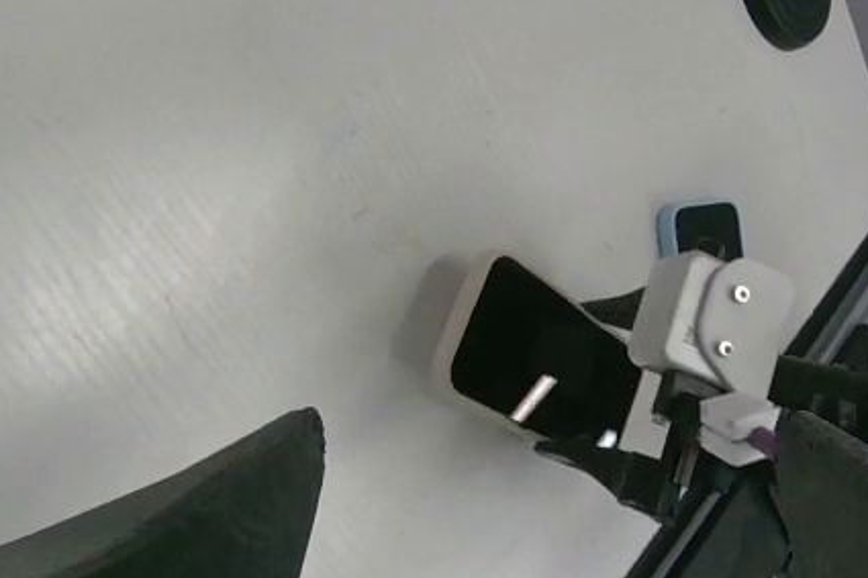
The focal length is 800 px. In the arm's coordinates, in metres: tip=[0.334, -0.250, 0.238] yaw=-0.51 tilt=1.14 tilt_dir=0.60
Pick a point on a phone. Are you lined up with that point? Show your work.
Phone: at (521, 354)
Spot straight below the gripper: (154, 405)
Error right in the picture ~ 0.169 m
Error up in the picture ~ 0.024 m
Picture right, in the arm's axes = (cos(yaw), sin(yaw)) = (cos(-0.51), sin(-0.51)) = (0.873, -0.488)
Picture up, in the arm's axes = (-sin(yaw), cos(yaw)) = (0.488, 0.873)
Move = error right * picture right + error up * picture up = 0.169 * (0.873, -0.488) + 0.024 * (0.488, 0.873) = (0.159, -0.062) m
Goal = tip + move = (0.334, -0.250) + (0.159, -0.062) = (0.493, -0.312) m
Length of the move = sqrt(0.159**2 + (-0.062)**2) = 0.171 m
Lined up (within 0.02 m)? 0.171 >= 0.02, so no
